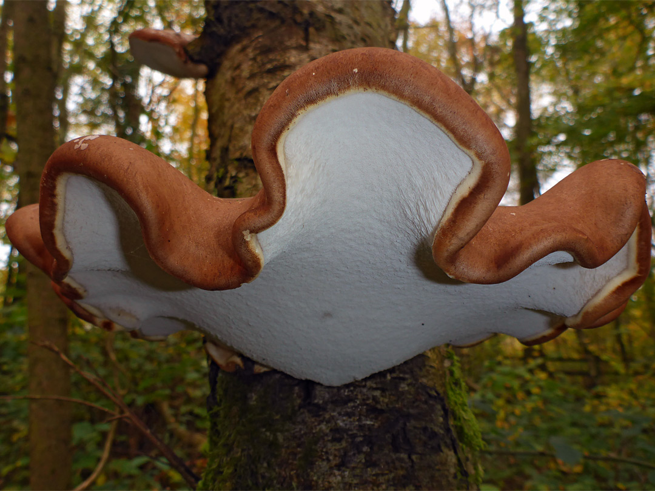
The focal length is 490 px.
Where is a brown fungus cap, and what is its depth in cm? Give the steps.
Location: (355, 236)
Endpoints: (7, 227), (649, 231)
Apparent span = √((649 - 7)² + (231 - 227)²) = 642 px
Actual span ≈ 25.0 cm
Depth = focal length · actual span / apparent span = 490 · 25.0 / 642 = 19.1 cm
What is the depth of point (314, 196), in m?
0.18
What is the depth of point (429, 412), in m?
0.28
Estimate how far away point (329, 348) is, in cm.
26.8
